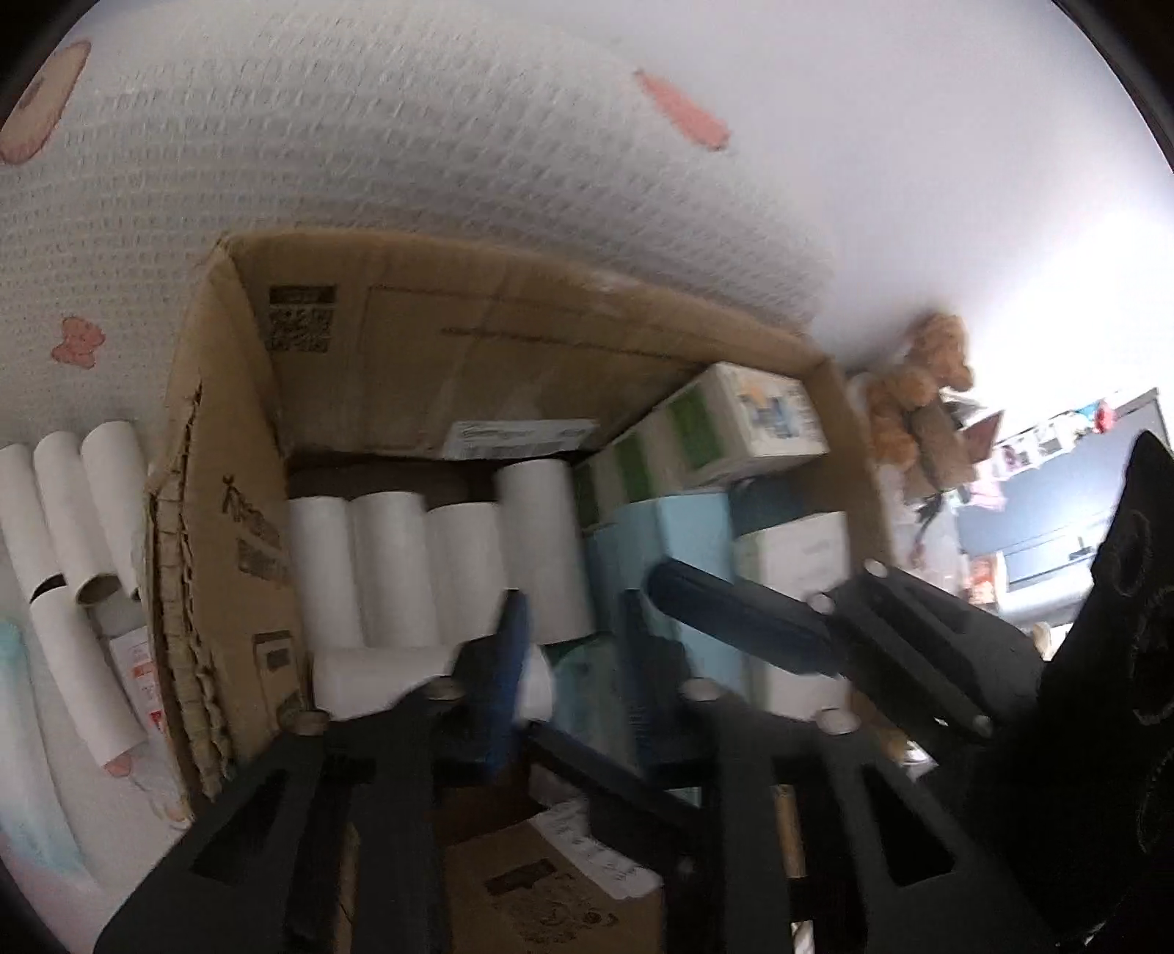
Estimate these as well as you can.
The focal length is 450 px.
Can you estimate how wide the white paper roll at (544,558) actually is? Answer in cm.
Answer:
4.1 cm.
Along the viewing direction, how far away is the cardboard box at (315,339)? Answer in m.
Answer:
0.131 m.
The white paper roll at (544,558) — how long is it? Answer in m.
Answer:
0.099 m.
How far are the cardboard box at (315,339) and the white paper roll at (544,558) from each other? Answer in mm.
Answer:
156 mm.
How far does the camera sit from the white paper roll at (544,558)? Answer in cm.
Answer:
23.7 cm.
